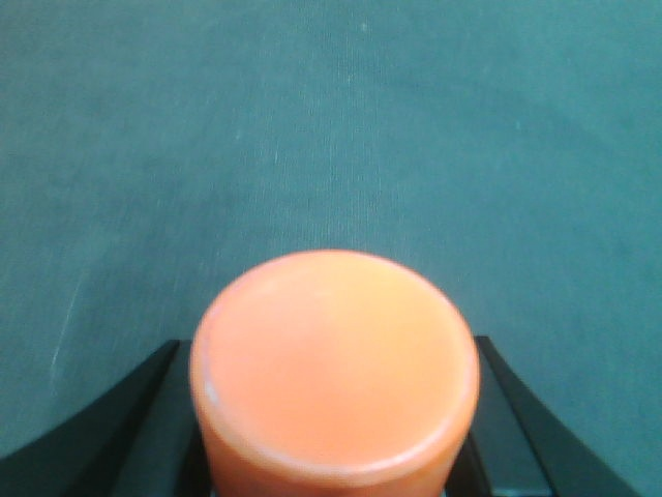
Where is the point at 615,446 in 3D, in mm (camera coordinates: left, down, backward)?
(-172, 129, -304)

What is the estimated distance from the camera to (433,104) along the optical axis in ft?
1.466

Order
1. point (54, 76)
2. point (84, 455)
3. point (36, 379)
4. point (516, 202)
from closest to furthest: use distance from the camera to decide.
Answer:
point (84, 455) → point (36, 379) → point (516, 202) → point (54, 76)

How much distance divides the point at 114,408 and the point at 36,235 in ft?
1.069

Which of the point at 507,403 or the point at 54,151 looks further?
the point at 54,151

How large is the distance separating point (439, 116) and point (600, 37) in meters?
0.207

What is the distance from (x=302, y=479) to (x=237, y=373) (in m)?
0.018

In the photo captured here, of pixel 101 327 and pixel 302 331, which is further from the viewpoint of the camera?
pixel 101 327

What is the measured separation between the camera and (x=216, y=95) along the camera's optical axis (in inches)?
17.33

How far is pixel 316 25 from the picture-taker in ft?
1.624

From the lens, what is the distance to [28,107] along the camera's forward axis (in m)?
0.428

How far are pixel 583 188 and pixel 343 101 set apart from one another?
0.205m

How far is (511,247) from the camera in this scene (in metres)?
0.372

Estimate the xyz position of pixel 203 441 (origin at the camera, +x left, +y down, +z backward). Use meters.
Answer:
(0.018, 0.033, -0.080)

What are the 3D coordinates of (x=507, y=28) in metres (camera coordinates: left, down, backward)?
(-0.182, -0.196, -0.507)

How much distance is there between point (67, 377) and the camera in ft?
1.016

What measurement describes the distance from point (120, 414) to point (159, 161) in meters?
0.344

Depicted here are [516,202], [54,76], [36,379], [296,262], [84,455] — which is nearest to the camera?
[84,455]

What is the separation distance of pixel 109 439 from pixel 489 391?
0.061 m

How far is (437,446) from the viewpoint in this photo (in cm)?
6.9

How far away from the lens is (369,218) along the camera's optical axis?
0.379m

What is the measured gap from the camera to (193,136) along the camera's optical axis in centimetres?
41.5
